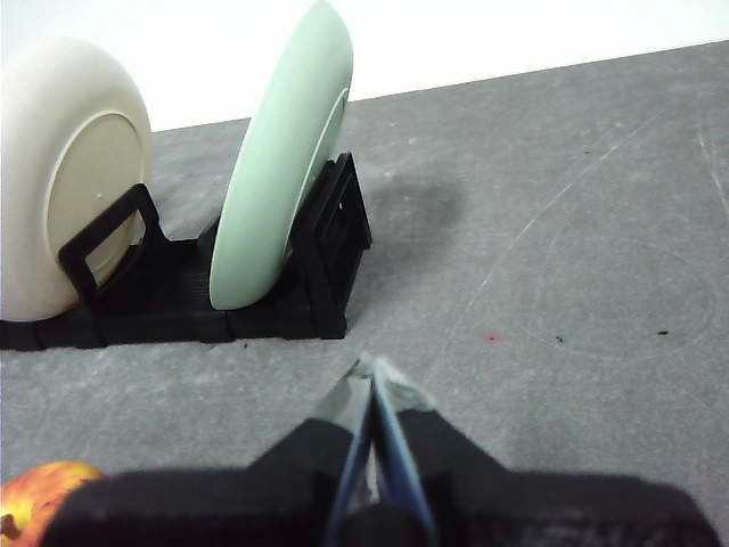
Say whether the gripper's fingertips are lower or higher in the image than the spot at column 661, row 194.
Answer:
The gripper's fingertips are lower in the image.
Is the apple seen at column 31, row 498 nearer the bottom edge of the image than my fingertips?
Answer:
Yes.
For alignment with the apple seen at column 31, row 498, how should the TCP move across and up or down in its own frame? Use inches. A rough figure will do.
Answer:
Go 5in left and 3in down.
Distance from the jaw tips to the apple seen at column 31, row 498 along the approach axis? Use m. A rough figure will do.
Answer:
It's 0.03m.
